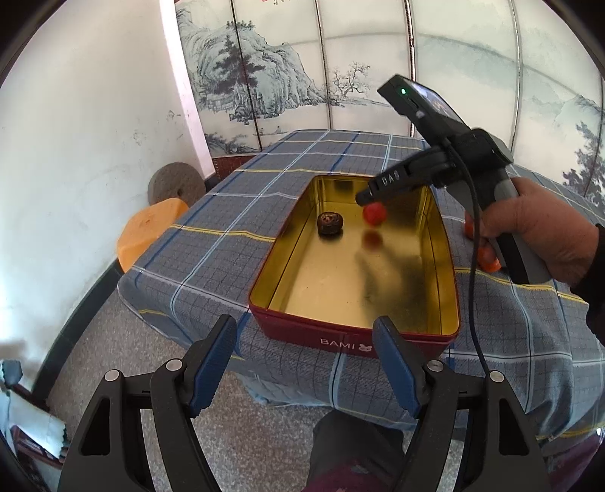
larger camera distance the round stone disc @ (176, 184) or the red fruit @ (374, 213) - the round stone disc
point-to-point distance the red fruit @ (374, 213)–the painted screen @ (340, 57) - 107.0 cm
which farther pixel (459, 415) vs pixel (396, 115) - pixel (396, 115)
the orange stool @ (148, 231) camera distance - 70.2 cm
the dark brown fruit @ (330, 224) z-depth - 29.9 cm
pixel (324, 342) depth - 18.4 cm
